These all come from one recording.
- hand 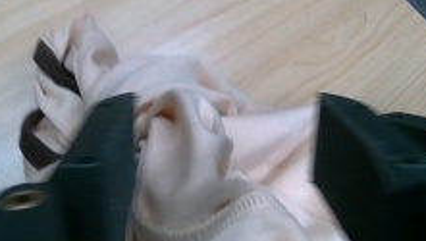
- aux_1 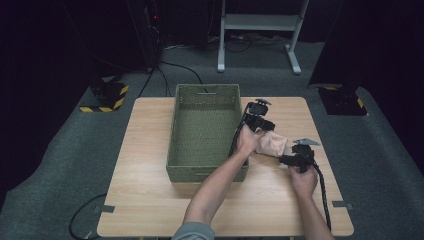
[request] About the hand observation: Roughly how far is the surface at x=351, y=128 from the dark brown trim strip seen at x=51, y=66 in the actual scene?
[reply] 13.5 cm
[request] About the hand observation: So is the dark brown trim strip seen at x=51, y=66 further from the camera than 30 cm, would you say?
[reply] Nope
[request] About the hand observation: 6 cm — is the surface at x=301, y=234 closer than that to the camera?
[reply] Nope
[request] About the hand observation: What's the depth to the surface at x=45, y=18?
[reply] 22.6 cm
